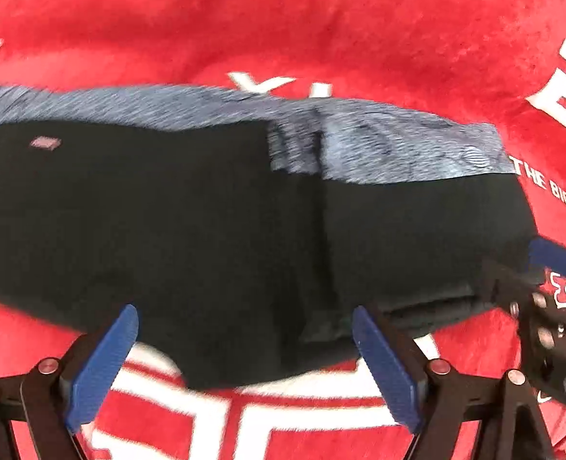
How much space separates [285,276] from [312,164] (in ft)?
0.240

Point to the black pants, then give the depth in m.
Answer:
[170,230], 0.187 m

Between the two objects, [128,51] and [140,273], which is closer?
[140,273]

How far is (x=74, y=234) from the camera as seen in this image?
0.566ft

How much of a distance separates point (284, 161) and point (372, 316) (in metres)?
0.123

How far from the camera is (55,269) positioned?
0.162 meters

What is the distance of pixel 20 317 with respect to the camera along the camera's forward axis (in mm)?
152

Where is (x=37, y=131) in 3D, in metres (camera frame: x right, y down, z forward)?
(-0.190, -0.077, 0.165)

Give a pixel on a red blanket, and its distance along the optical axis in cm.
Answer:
[290,27], 22.3 cm

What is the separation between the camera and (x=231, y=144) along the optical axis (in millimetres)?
202

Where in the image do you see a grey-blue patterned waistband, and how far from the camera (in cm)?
(387, 149), 19.2 cm

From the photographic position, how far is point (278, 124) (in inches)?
7.87

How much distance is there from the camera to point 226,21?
0.216 meters

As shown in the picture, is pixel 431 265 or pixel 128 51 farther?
pixel 128 51

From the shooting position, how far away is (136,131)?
198 mm

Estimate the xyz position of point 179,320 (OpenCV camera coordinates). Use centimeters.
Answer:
(-6.3, 5.7, 17.0)

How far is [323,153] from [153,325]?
0.154 metres

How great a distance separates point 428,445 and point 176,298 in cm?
16.2

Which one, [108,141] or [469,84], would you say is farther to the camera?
[469,84]

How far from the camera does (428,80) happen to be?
264mm
